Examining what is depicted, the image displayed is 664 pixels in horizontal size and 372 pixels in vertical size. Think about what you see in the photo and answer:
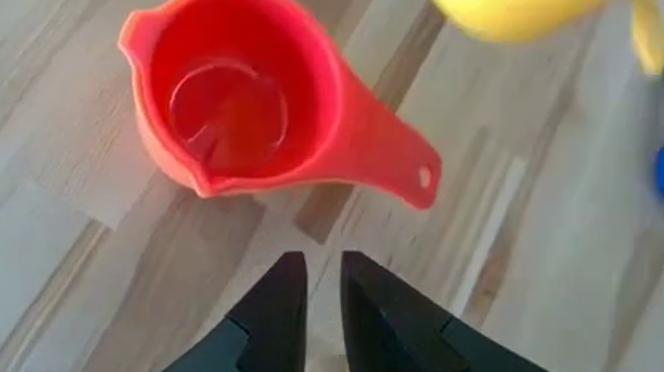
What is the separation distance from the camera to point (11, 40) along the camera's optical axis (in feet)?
0.704

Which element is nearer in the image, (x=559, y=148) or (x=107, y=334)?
(x=107, y=334)

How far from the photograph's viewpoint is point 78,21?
0.746 ft

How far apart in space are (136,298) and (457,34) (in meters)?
0.234

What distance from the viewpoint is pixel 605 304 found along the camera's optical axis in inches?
13.05

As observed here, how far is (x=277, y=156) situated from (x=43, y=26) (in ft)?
0.399

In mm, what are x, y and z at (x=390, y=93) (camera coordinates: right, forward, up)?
(32, 291, 52)

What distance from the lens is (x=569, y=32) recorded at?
0.355 meters

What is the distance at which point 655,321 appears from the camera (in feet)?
1.134

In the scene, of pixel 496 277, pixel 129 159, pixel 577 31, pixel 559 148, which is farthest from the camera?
pixel 577 31

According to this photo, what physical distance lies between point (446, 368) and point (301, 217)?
0.650 feet

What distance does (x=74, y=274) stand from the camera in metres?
0.212

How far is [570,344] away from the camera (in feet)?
1.037

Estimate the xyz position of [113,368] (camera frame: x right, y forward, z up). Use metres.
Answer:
(-0.094, 0.213, -0.079)

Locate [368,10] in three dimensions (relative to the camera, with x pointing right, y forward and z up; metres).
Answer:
(0.020, 0.293, 0.099)

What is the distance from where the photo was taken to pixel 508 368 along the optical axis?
2.49 inches

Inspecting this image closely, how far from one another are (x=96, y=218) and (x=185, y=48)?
3.32 inches

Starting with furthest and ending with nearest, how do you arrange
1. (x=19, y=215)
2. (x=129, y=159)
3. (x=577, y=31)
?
(x=577, y=31) > (x=129, y=159) > (x=19, y=215)

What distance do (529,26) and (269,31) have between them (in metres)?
0.118

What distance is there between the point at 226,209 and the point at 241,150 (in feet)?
0.095

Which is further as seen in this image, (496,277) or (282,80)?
(496,277)

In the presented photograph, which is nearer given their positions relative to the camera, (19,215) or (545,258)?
(19,215)

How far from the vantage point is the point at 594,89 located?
0.355 m
